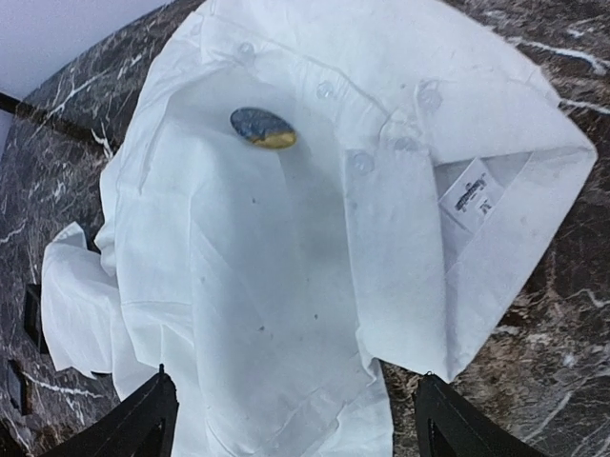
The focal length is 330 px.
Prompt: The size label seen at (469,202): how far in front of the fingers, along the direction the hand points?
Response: Something like 0.078 m.

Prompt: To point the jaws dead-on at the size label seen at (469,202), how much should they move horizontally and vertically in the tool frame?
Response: It's 0.086 m right and 0.035 m up.

